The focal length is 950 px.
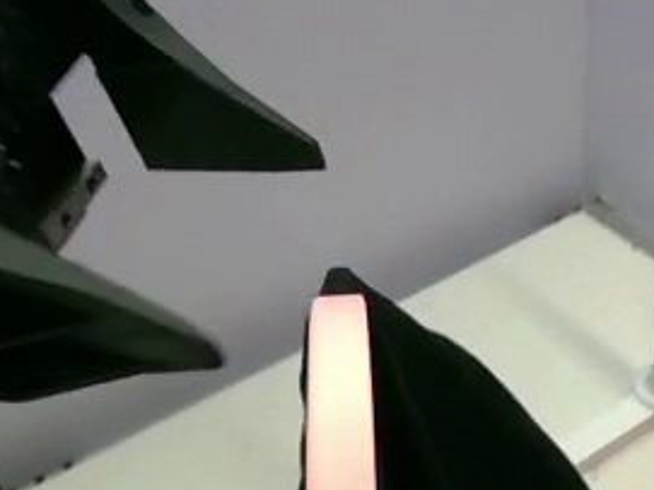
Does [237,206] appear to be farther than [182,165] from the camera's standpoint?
Yes

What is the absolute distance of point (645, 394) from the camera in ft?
2.68

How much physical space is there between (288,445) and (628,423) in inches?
12.08

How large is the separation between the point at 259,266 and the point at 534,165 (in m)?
0.35

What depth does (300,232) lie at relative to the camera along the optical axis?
965mm

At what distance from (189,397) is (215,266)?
147mm

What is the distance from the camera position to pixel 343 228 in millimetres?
991

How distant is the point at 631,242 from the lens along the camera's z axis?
103.2 cm

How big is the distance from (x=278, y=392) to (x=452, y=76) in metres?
0.36

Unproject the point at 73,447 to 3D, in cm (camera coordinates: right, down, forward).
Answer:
(-25.5, 20.4, 94.5)

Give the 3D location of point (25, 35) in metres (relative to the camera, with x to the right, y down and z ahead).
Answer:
(-0.094, -0.065, 0.310)

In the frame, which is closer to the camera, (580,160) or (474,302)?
(474,302)

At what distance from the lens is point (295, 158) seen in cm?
33.9

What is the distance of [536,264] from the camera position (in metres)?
1.03

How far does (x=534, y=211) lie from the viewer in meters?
1.12

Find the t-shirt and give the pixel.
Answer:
(459,462)

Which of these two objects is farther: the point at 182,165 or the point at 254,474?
the point at 254,474

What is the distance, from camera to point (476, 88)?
994 millimetres
